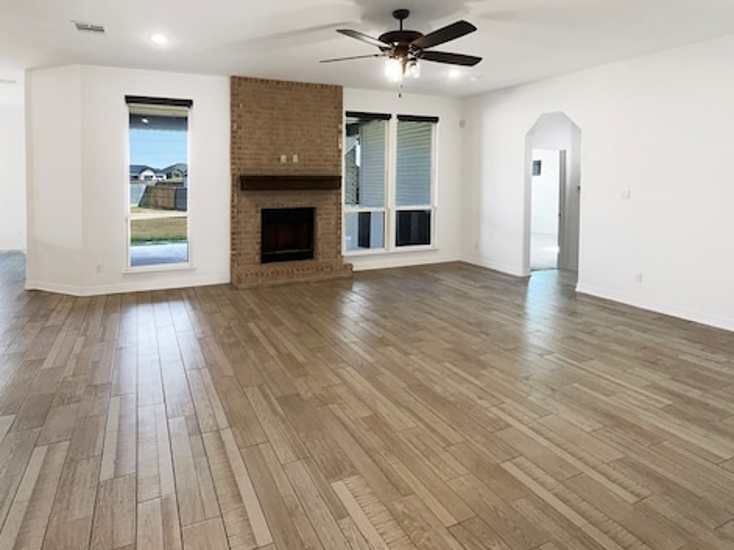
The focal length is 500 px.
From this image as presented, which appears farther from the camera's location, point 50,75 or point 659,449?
point 50,75

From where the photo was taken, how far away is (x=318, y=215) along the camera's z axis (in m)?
7.46

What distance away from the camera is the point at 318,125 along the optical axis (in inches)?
287

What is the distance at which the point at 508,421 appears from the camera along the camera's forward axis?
9.95ft

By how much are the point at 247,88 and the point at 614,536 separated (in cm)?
655

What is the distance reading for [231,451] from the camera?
8.92ft

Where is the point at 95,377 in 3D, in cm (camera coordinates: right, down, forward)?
(-198, 75, 372)

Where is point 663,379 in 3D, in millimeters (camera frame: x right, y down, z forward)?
(2186, 765, 3657)

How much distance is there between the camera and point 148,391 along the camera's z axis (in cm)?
347

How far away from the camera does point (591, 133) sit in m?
6.16

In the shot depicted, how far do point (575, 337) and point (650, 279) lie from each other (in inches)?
66.2

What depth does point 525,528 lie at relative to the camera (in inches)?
82.5

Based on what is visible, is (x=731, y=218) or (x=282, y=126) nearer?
(x=731, y=218)

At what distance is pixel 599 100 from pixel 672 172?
1.36m

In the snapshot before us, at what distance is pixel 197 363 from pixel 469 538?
8.67 feet

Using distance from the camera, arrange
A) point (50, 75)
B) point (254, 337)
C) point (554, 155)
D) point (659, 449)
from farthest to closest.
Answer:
1. point (554, 155)
2. point (50, 75)
3. point (254, 337)
4. point (659, 449)

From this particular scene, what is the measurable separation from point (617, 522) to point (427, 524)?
81 cm

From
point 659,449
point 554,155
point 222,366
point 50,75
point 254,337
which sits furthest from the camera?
point 554,155

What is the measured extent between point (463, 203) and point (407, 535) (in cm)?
723

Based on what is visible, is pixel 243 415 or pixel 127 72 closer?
pixel 243 415

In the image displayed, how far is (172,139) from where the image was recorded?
22.3 feet

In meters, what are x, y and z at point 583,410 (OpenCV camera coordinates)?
(1.38, 0.86, 3.17)

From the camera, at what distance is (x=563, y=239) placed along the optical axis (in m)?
8.29
